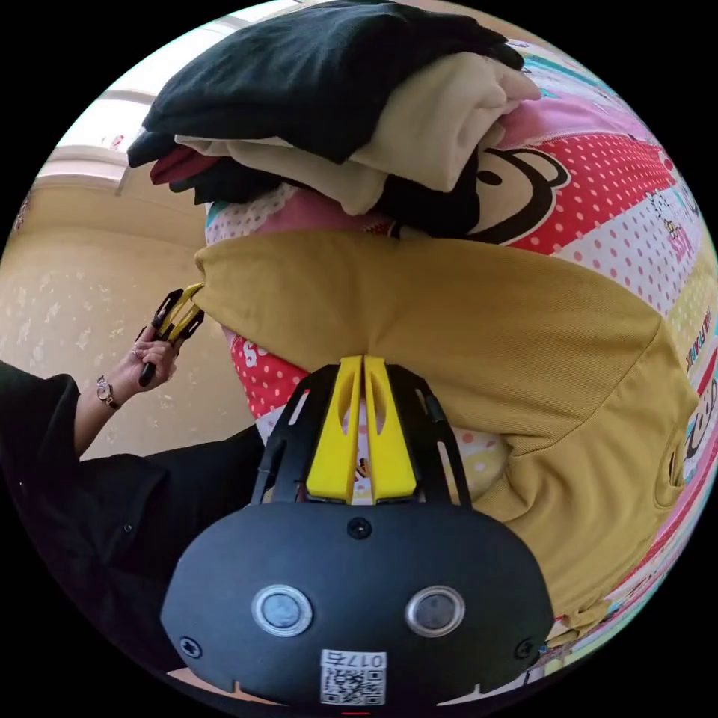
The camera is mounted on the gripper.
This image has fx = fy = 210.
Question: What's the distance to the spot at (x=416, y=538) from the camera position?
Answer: 4.1 centimeters

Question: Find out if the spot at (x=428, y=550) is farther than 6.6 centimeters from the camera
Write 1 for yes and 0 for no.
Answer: 0

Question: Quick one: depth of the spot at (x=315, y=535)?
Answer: 4.2 centimeters

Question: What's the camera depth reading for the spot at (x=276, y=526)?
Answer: 4.3 centimeters

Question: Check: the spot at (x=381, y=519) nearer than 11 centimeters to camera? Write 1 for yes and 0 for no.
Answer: 1

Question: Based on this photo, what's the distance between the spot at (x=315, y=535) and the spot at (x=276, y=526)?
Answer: 1.1 centimeters

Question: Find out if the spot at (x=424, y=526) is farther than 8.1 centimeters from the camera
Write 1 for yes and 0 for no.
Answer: 0

